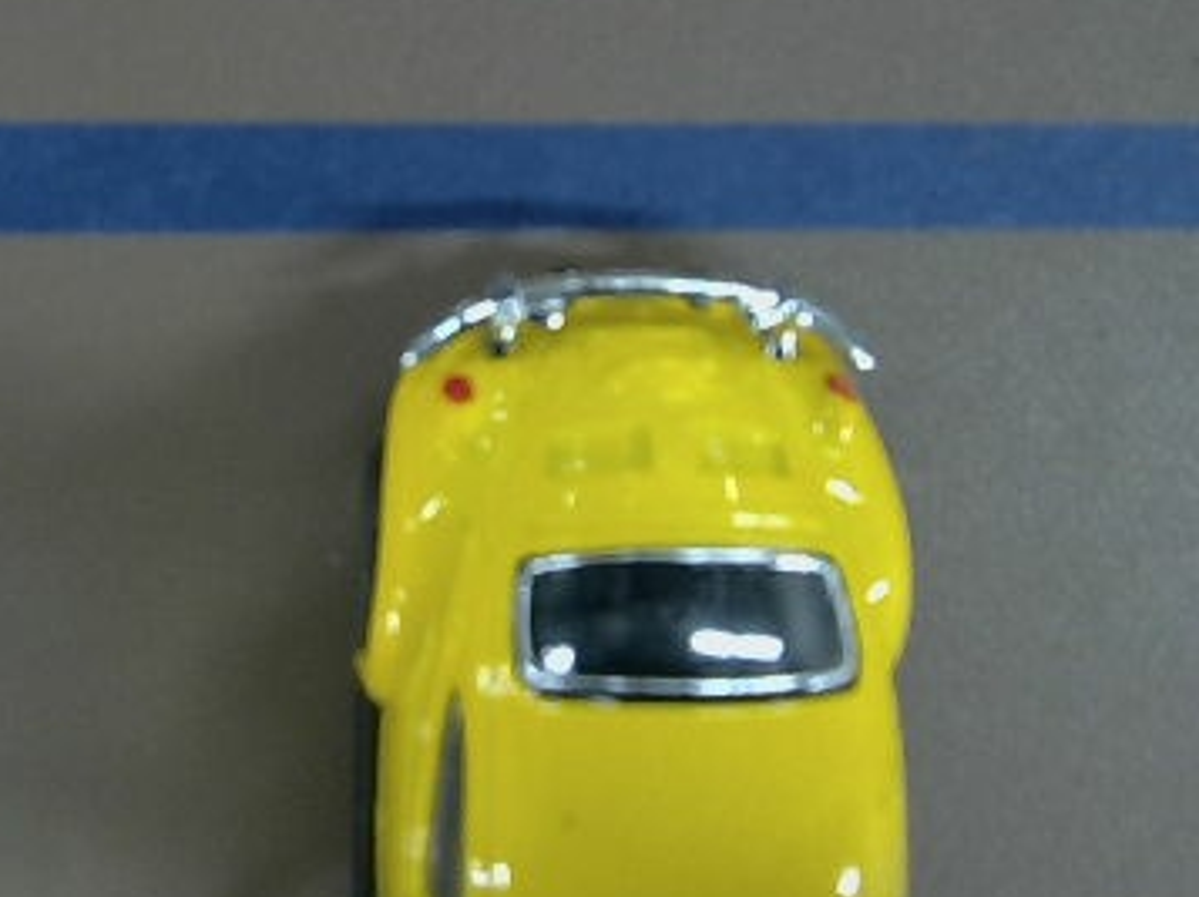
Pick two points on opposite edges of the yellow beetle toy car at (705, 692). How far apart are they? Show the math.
Real size ≈ 4.2 cm
Edges: (362, 685), (896, 696)
Size in the image = √((896 - 362)² + (696 - 685)²) = 534 px
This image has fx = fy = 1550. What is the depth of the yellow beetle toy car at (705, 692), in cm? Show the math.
Depth = focal length · real size / size in the image = 1550 · 4.2 / 534 = 12.2 cm
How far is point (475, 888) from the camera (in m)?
0.115
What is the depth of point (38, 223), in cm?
14.1
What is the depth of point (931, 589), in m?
0.154
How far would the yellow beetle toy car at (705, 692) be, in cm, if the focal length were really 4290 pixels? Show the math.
Depth = focal length · real size / size in the image = 4290 · 4.2 / 534 = 33.7 cm
